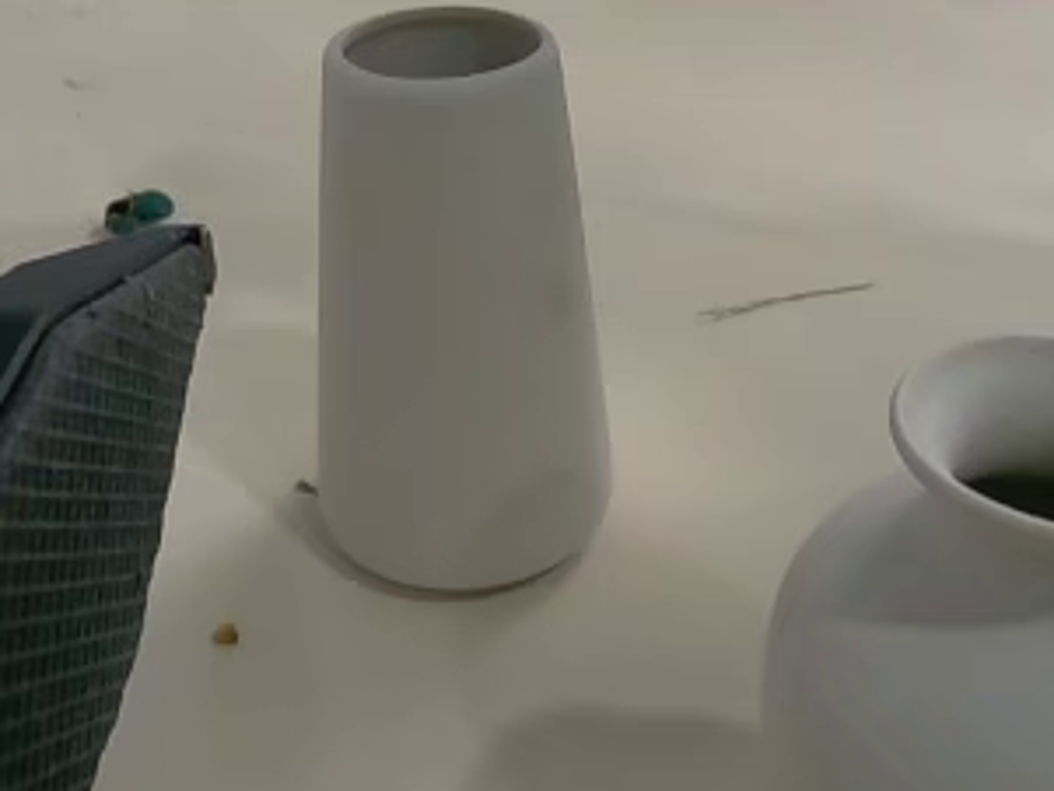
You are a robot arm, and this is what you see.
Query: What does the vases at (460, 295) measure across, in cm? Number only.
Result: 6.5
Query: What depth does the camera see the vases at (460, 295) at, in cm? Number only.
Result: 31.6
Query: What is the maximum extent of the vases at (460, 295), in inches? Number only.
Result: 5.8
